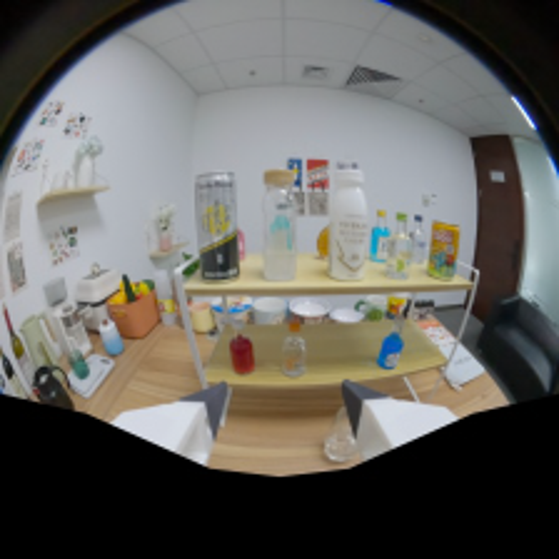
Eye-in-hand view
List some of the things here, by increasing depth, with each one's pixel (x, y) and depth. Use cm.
1. black beverage can: [215, 193], 23.8 cm
2. white bottle: [348, 208], 25.1 cm
3. clear glass bottle: [280, 210], 25.5 cm
4. yellow can: [445, 238], 26.0 cm
5. clear glass: [340, 445], 26.1 cm
6. clear glass bottle: [400, 245], 27.1 cm
7. clear glass bottle: [293, 348], 32.3 cm
8. blue bottle: [390, 350], 32.5 cm
9. red bottle: [240, 350], 32.8 cm
10. clear glass bottle: [418, 235], 36.1 cm
11. blue bottle: [380, 233], 36.1 cm
12. blue bottle: [111, 338], 54.1 cm
13. orange basket: [136, 320], 64.3 cm

